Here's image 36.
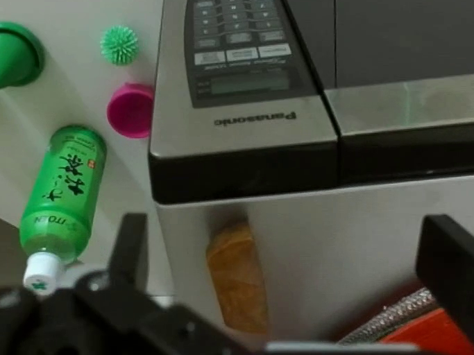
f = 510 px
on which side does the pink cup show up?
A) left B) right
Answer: A)
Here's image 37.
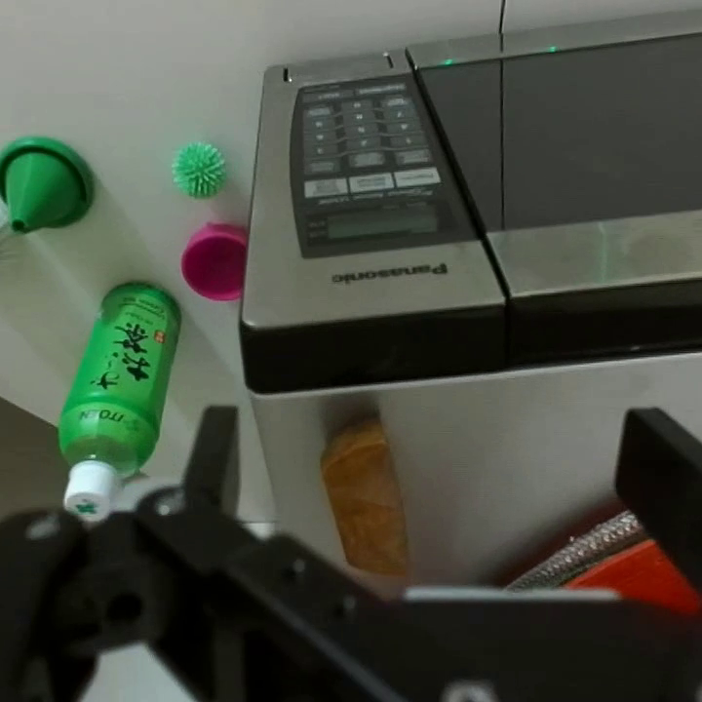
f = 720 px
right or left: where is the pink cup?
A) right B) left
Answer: B)
